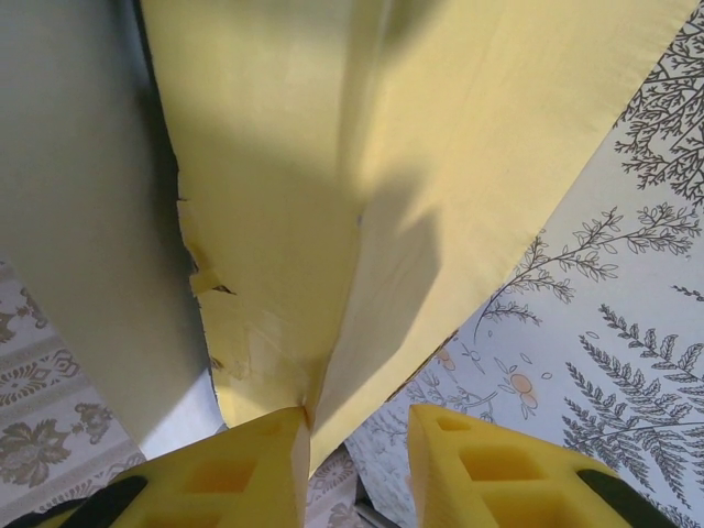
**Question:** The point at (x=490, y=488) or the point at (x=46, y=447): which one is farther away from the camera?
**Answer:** The point at (x=46, y=447).

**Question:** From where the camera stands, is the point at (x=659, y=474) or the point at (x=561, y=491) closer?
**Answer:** The point at (x=561, y=491).

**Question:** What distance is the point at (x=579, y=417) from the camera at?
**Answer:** About 200 millimeters.

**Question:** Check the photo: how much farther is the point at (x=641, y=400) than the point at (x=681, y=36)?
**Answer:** About 52 millimeters.

